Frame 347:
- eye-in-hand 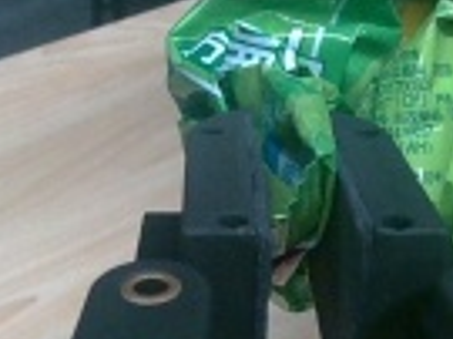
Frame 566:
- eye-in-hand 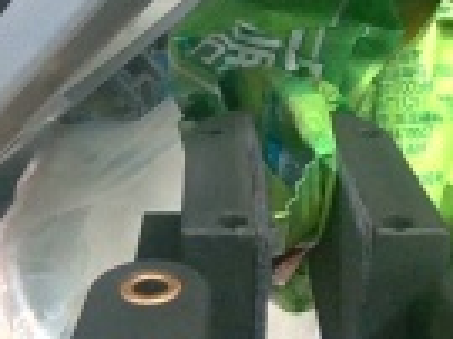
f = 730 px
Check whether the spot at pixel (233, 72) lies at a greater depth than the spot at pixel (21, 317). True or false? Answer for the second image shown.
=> False.
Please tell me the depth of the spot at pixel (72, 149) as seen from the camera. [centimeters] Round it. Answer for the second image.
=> ~21 cm.
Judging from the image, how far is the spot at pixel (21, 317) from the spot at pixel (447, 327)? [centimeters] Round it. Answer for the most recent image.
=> ~12 cm.
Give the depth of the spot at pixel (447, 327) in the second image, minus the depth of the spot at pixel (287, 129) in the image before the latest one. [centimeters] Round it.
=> -3 cm.
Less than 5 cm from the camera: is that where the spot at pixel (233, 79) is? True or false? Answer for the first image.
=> False.
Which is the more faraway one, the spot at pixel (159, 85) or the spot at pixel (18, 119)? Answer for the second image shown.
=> The spot at pixel (159, 85).
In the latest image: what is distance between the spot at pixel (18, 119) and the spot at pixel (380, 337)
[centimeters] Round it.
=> ~7 cm.
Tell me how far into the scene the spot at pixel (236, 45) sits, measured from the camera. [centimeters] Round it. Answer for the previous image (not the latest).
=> ~12 cm.
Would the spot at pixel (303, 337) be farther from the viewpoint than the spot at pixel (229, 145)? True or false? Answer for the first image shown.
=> True.
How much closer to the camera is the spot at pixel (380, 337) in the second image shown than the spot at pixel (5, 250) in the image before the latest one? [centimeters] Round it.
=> 29 cm.
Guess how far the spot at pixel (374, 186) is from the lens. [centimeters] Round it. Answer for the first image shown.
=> ~9 cm.
